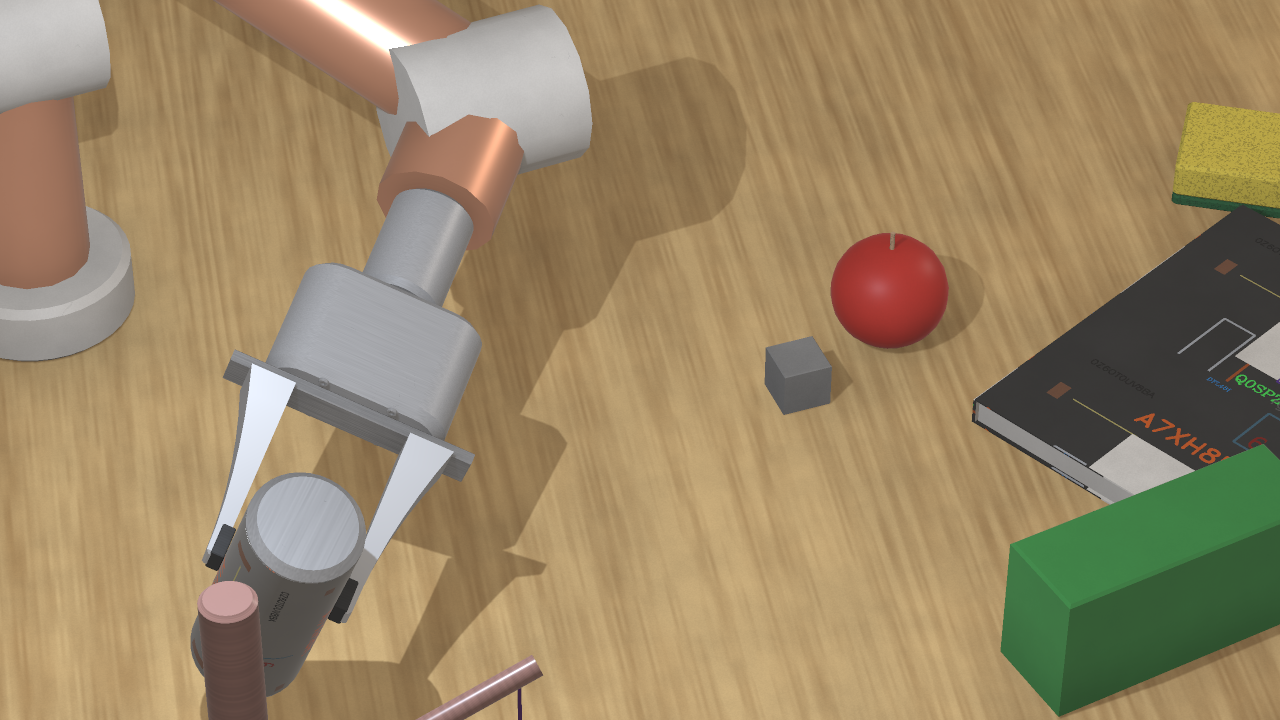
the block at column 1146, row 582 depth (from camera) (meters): 1.79
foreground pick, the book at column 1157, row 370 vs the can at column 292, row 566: can
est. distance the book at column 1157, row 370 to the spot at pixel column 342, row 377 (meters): 0.46
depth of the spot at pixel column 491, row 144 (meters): 1.84
